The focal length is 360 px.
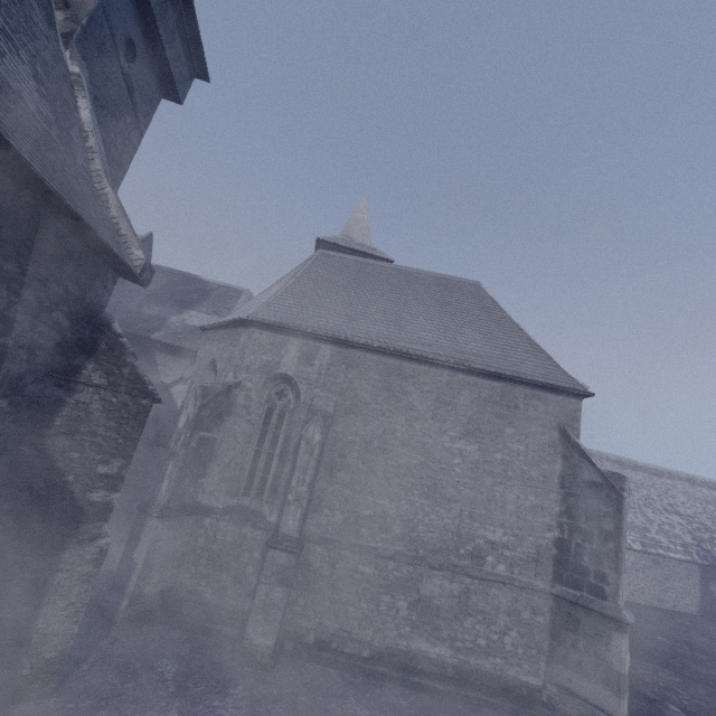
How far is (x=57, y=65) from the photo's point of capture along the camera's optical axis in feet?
21.7

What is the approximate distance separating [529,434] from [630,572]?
18841 mm

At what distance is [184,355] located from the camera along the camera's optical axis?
49.0ft

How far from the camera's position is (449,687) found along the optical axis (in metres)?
8.20

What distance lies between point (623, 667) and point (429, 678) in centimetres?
415

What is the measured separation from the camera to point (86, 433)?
605 centimetres

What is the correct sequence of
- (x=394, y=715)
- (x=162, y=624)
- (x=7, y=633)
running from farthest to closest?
(x=162, y=624) → (x=394, y=715) → (x=7, y=633)

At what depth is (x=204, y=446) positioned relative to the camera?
9320 mm

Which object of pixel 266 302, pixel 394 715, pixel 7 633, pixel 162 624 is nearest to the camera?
pixel 7 633

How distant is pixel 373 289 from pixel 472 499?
303 inches

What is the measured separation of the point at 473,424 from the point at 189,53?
13981 millimetres

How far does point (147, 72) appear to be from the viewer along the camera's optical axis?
9.75m

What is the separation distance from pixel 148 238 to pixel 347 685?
69.7 ft

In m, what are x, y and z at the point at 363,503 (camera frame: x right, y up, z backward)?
(0.13, -3.86, -9.48)

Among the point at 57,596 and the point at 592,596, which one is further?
the point at 592,596

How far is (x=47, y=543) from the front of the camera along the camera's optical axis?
5.69 meters

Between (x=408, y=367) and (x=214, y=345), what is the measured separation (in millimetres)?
6264

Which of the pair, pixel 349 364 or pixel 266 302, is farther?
pixel 266 302

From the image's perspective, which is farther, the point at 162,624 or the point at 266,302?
the point at 266,302

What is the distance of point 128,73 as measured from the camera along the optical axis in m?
9.06

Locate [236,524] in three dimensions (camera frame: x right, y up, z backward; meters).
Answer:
(-3.12, -4.27, -9.20)

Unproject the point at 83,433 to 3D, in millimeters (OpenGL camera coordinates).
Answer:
(-4618, -1270, -6020)

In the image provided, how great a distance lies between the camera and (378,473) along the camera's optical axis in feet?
31.7
